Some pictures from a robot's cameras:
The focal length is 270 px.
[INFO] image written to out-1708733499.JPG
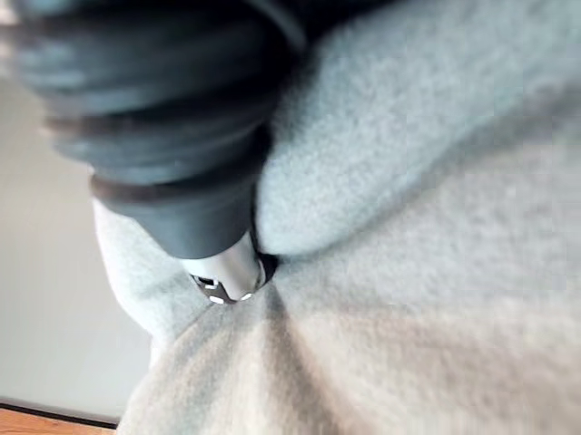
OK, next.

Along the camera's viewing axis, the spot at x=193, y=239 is 0.08 m out.
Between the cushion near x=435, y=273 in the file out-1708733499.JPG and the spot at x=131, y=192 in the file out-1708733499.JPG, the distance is 0.08 m.
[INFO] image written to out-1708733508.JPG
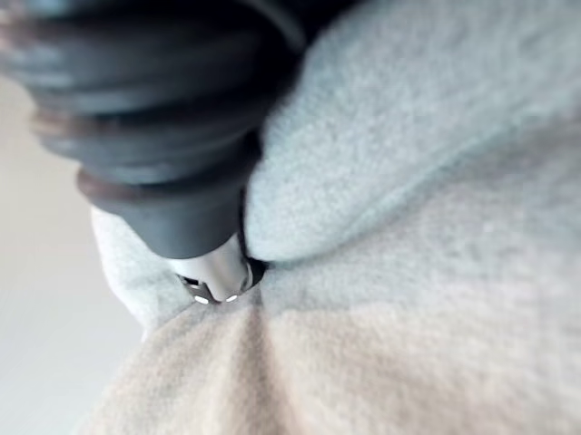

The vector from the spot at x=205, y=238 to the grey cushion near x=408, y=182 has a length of 0.06 m.
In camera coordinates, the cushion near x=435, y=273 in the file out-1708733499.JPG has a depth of 0.06 m.
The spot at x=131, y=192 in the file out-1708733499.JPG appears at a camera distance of 0.07 m.
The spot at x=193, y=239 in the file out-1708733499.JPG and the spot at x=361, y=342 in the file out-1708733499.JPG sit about 0.05 m from each other.
